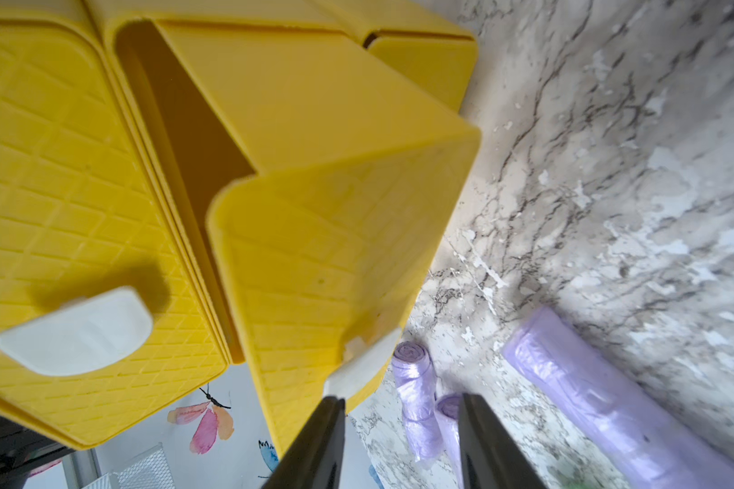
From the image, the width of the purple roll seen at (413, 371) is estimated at 3 cm.
